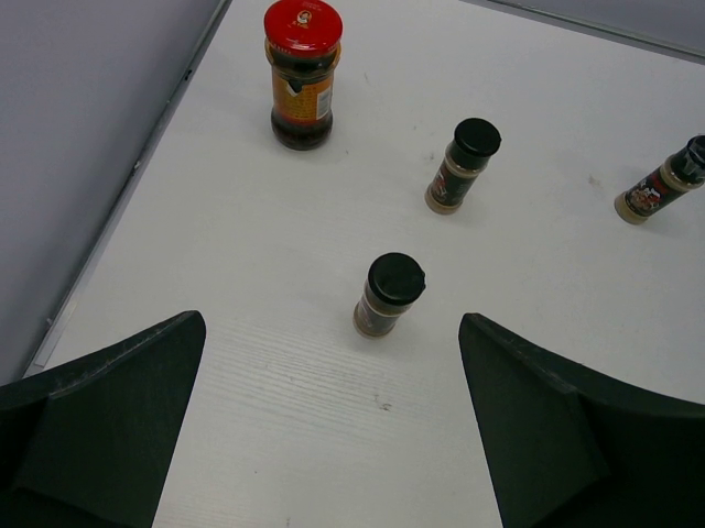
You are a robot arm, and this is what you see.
Is the spot at pixel (40, 440) further back in the scene than the spot at pixel (325, 173)? (yes/no)
=> no
Find the distance between the spot at pixel (459, 147) and the camera. Measure in mm.
=> Around 366 mm.
camera to the spot at pixel (613, 373) distance pls
Measure in mm.
=> It's about 404 mm away.
how far away is the spot at pixel (589, 455) from the camera in this shot
Measure in mm.
=> The camera is 71 mm from the spot at pixel (589, 455).
Tell me how far it is between the spot at pixel (327, 439) and the spot at pixel (230, 52). Measure in mm.
=> They're about 452 mm apart.
What's the depth to the spot at pixel (327, 439), in mm?
=> Roughly 357 mm from the viewpoint.
depth of the spot at pixel (230, 52)
Measure in mm.
=> Maybe 516 mm.
